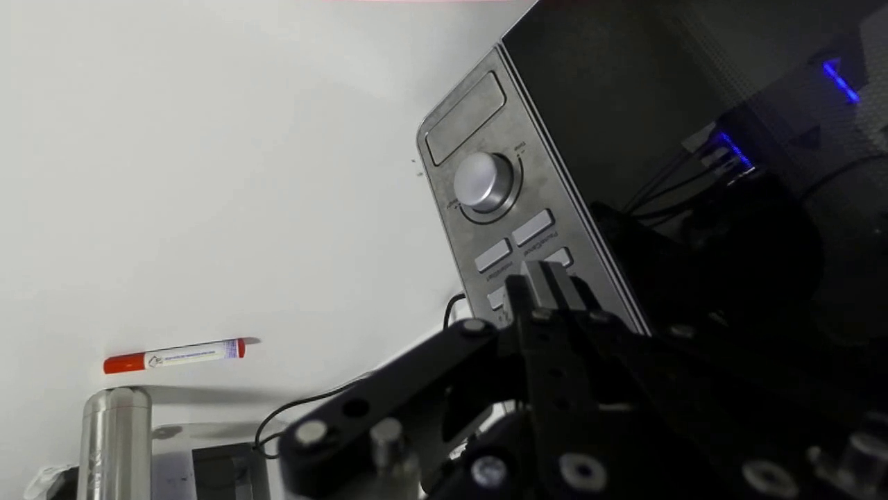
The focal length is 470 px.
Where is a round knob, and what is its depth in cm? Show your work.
Pixel: (482, 179)
Edge pixels: (474, 209), (492, 154)
Size in pixels = sqrt((492 - 474)^2 + (209 - 154)^2) = 58 px
True size: about 2.9 cm
Depth = focal length * true size / size in pixels = 470 * 2.9 / 58 = 23.5 cm
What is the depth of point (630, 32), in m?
0.212
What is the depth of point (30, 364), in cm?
46.9
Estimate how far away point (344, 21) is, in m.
0.249
